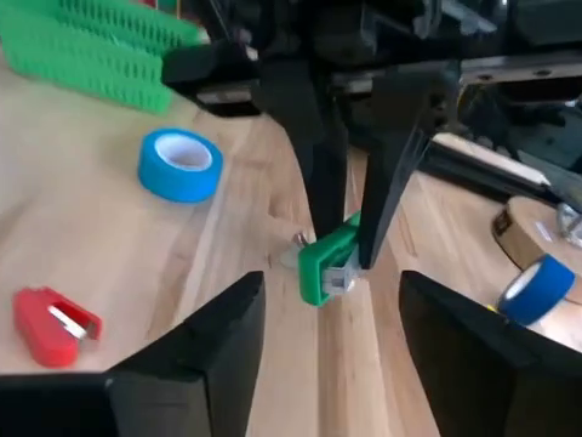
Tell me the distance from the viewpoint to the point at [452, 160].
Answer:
53.2 cm.
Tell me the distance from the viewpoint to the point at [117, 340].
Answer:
20.3 cm.
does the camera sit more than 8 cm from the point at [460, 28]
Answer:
Yes.
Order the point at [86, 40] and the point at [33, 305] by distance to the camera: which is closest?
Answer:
The point at [33, 305].
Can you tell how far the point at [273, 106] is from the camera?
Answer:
16.6 cm.
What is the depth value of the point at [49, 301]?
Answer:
18.7 cm.
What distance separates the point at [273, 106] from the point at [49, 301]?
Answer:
13.8 cm.
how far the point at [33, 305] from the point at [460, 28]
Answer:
21.4 cm.
